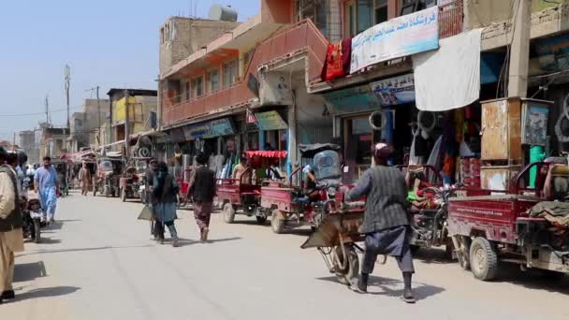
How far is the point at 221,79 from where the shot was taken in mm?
34875

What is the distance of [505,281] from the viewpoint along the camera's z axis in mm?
8711

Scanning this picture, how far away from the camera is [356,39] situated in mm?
18125

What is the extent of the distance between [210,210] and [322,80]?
8.24 metres

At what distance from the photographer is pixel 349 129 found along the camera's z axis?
21891mm

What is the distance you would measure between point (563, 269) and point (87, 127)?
75653 millimetres

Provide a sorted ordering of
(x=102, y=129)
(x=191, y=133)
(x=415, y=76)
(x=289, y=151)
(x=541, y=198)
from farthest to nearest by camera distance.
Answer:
(x=102, y=129)
(x=191, y=133)
(x=289, y=151)
(x=415, y=76)
(x=541, y=198)

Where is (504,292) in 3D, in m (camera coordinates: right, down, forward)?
(2.75, 1.65, 7.89)

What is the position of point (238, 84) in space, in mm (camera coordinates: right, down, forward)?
(-2067, -3362, 28203)

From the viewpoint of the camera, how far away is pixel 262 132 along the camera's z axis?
92.1 ft

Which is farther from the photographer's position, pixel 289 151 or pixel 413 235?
pixel 289 151

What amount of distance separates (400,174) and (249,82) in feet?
62.3

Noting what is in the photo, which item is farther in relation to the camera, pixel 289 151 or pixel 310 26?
pixel 289 151

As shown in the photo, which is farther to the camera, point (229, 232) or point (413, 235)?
point (229, 232)

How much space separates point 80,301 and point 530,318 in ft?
16.4

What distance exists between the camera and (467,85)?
13.9 meters

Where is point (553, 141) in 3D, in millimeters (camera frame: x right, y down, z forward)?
(5627, -382, 13219)

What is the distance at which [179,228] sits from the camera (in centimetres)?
1678

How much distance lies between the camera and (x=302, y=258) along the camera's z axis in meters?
10.9

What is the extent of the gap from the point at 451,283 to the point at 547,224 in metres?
1.51

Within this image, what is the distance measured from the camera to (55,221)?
19016 millimetres

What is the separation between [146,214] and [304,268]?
5.09m

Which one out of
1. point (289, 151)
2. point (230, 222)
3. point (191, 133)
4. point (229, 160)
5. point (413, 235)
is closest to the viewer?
point (413, 235)
